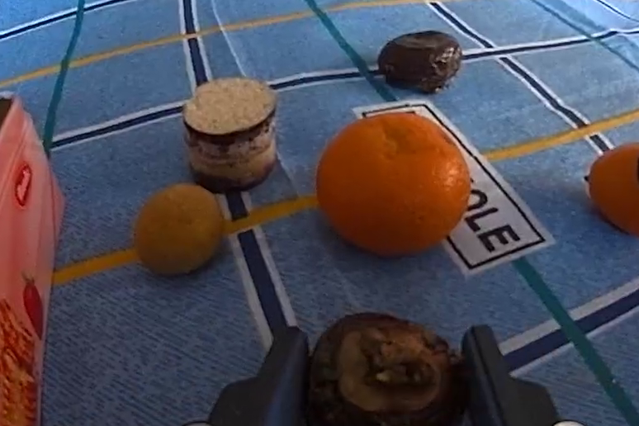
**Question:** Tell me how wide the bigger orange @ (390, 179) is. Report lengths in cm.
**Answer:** 5 centimetres.

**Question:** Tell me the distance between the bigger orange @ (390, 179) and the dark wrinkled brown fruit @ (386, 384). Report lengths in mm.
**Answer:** 59 millimetres.

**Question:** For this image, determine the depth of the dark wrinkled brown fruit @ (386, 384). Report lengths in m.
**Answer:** 0.10 metres.

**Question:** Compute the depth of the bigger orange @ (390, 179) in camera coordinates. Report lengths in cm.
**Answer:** 14 centimetres.

